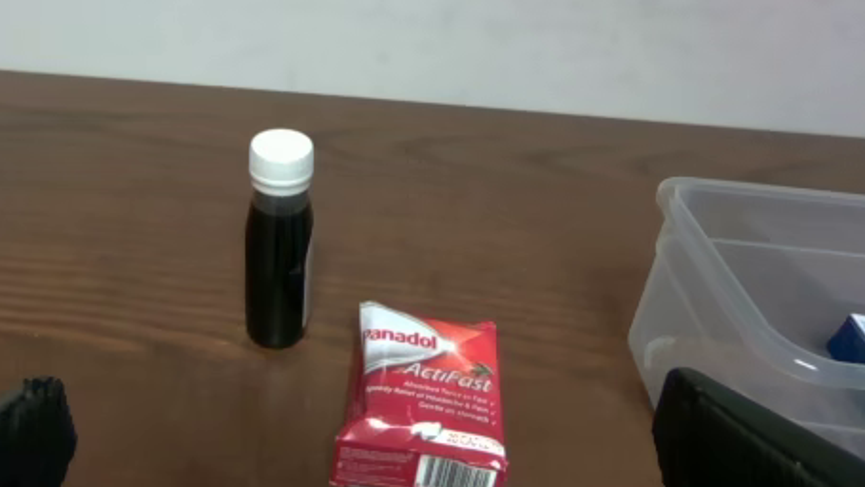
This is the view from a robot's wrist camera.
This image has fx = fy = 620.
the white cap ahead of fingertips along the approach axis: 18.9cm
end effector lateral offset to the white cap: left: 3.0cm
